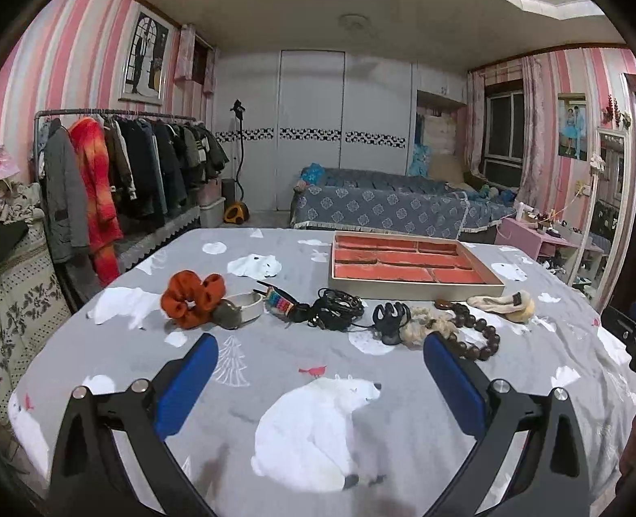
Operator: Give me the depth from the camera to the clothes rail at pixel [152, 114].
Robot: 150.0 cm
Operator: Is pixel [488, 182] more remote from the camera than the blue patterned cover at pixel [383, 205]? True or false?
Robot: true
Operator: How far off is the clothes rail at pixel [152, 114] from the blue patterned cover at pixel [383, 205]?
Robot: 204.7 cm
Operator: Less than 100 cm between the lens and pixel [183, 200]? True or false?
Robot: false
